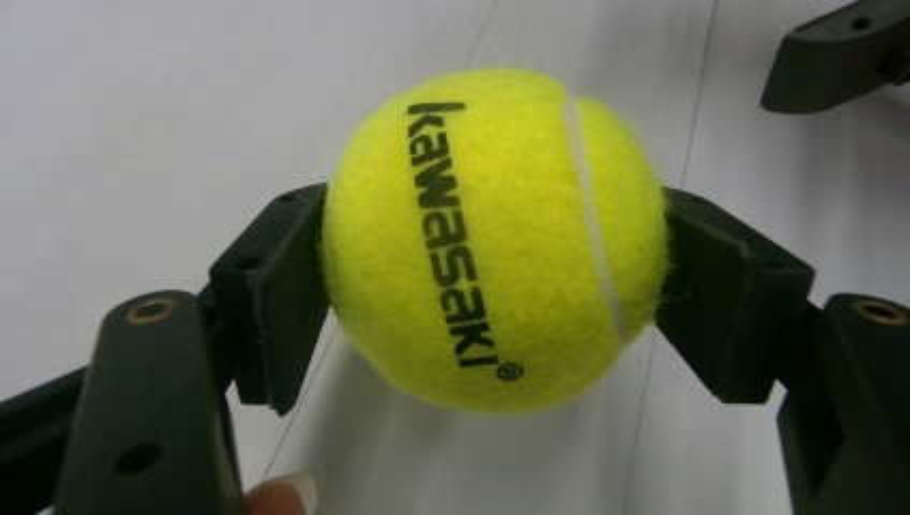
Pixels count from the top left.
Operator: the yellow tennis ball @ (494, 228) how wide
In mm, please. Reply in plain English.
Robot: From the image, the width of the yellow tennis ball @ (494, 228) is estimated at 60 millimetres.
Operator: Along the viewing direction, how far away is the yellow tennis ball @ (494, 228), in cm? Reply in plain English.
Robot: The yellow tennis ball @ (494, 228) sits 6.9 centimetres from the camera.
